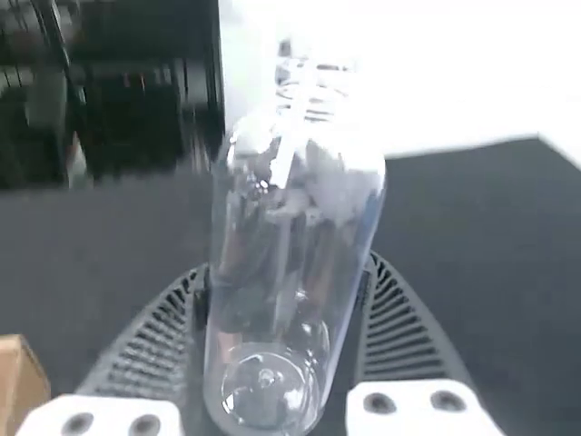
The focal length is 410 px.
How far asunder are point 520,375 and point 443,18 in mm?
600

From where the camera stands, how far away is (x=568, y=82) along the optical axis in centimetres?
50.7

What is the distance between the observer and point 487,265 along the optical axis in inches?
14.80

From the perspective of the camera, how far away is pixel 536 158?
525 millimetres

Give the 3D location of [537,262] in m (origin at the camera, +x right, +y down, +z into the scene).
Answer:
(0.233, 0.045, 0.381)

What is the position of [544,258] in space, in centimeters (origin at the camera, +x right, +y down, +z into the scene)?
(24.3, 4.1, 38.7)

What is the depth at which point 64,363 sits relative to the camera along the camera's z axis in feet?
0.971

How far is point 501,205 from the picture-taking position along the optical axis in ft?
1.478

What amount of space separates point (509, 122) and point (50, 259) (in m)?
0.621

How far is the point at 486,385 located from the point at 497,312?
70 mm

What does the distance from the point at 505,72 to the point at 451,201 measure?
0.929 ft

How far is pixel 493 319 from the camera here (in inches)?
12.74

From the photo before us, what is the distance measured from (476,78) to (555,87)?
14.5 centimetres

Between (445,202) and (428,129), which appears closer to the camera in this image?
(445,202)

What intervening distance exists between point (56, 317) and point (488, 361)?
0.326 m

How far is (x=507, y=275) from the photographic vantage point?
366 mm

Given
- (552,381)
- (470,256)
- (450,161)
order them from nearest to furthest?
(552,381), (470,256), (450,161)

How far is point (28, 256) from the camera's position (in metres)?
0.378

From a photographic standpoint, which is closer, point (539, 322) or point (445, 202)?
point (539, 322)

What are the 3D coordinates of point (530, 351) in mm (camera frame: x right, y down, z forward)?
(178, 99, 300)

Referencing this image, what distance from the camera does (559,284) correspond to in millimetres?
360

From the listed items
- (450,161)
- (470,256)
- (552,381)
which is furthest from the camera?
(450,161)

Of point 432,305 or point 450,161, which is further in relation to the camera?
point 450,161
